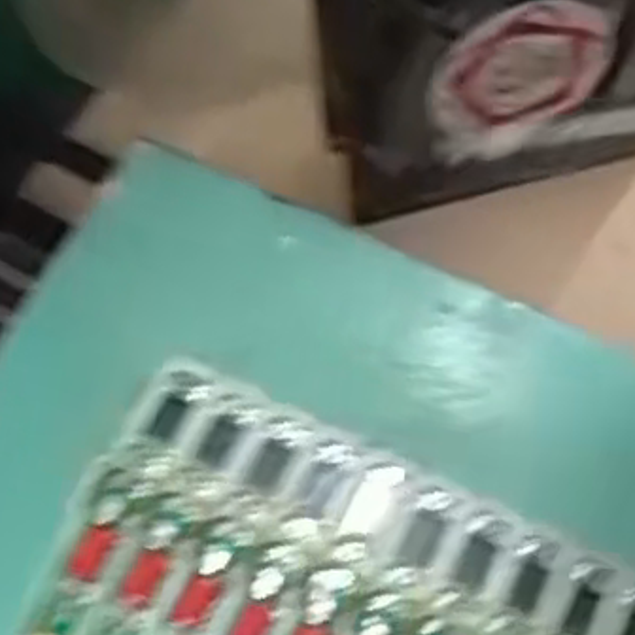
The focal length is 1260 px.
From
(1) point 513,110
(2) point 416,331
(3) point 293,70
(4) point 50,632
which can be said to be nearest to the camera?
(4) point 50,632

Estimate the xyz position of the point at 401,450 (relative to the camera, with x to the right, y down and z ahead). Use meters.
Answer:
(0.025, 0.040, 0.376)

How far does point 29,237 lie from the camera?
17.86 inches

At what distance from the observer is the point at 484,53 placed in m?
0.41

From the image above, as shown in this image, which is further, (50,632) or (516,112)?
(516,112)

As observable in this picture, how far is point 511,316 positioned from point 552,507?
2.44 inches

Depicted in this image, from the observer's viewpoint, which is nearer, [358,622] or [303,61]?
[358,622]

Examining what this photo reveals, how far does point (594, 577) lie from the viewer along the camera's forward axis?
36.0 cm

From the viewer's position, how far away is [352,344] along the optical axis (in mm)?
391

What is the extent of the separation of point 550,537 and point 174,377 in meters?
0.12

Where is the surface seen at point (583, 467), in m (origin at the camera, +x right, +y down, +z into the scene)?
(0.081, 0.045, 0.377)

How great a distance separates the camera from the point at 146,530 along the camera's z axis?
36.1 cm

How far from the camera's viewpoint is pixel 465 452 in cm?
37.7

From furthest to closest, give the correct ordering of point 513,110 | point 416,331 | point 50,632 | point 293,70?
point 293,70
point 513,110
point 416,331
point 50,632

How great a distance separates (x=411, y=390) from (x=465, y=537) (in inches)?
1.94

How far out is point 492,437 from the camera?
379mm

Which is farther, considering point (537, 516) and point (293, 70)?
point (293, 70)

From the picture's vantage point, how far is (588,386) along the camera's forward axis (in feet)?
1.27

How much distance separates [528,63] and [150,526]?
190 mm

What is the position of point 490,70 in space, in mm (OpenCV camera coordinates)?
(56, -79, 412)

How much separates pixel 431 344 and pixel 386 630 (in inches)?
3.57

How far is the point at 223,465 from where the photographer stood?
1.218 feet

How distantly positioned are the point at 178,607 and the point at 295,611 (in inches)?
1.30
